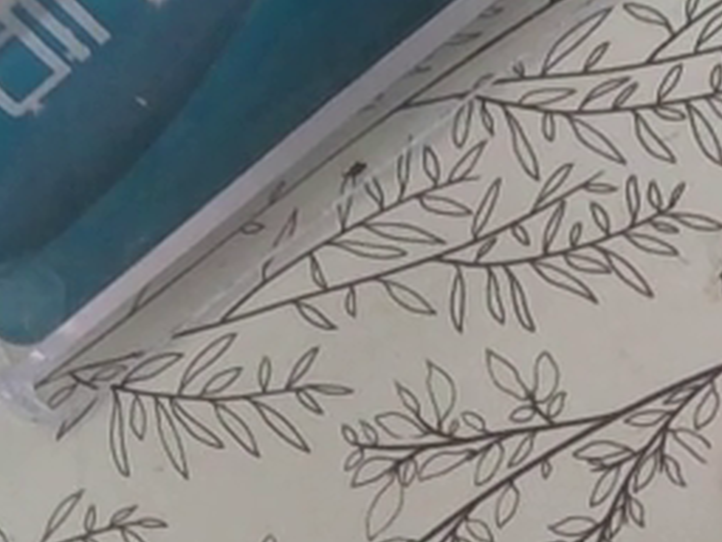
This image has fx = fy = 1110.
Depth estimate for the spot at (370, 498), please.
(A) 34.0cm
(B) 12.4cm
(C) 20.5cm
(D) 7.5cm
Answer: (B) 12.4cm
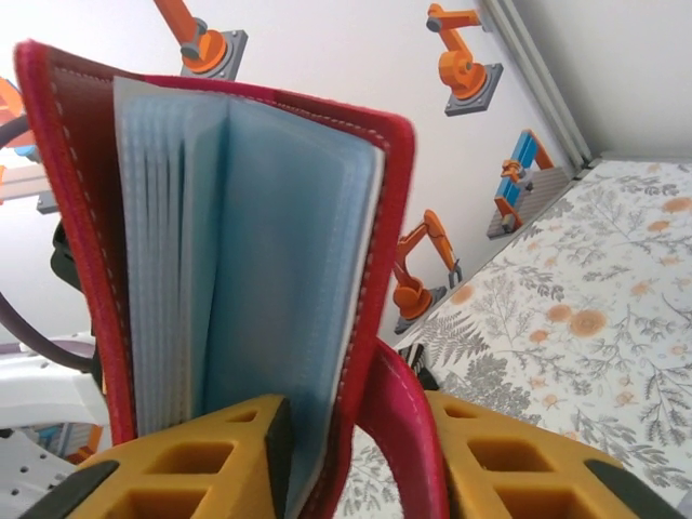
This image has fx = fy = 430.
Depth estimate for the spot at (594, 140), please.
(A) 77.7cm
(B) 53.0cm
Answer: (A) 77.7cm
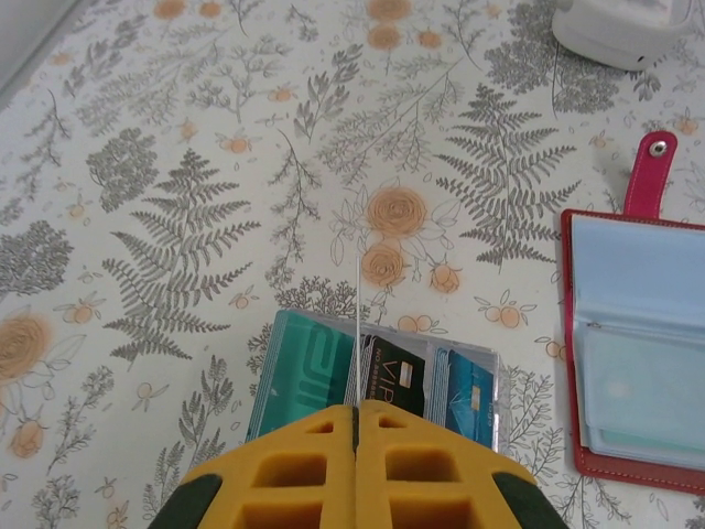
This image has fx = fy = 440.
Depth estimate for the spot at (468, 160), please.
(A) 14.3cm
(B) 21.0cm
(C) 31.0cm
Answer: (C) 31.0cm
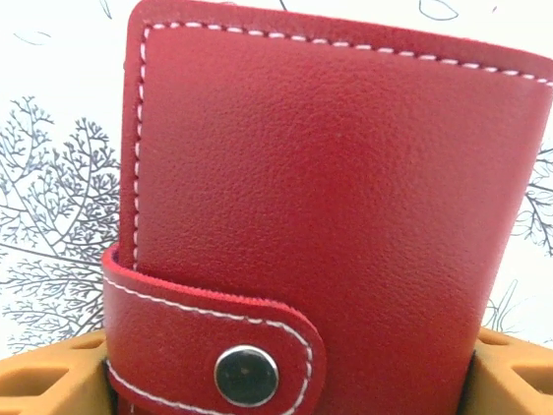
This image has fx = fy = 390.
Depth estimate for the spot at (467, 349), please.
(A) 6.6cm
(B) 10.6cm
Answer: (A) 6.6cm
